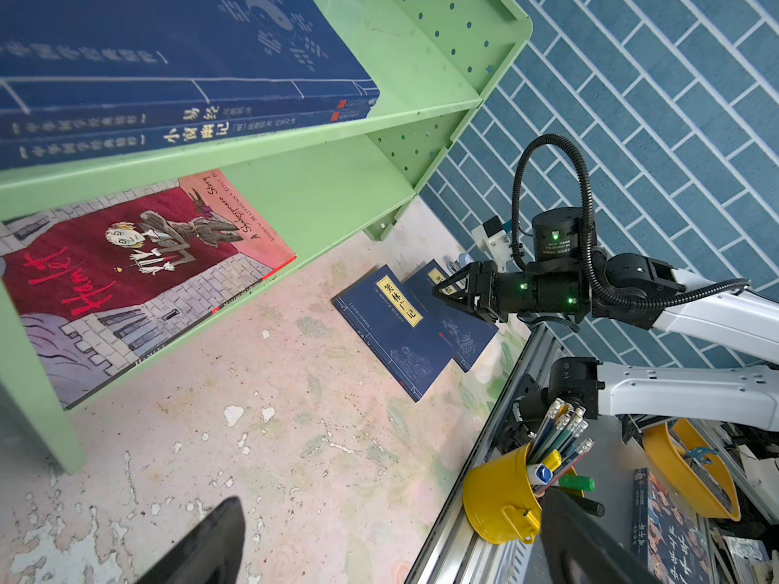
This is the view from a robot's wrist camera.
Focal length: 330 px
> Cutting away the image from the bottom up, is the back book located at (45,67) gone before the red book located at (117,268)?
no
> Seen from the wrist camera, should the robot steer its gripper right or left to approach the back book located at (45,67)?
left
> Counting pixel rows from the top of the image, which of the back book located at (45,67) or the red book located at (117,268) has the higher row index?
the red book
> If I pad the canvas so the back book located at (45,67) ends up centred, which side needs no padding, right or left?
right
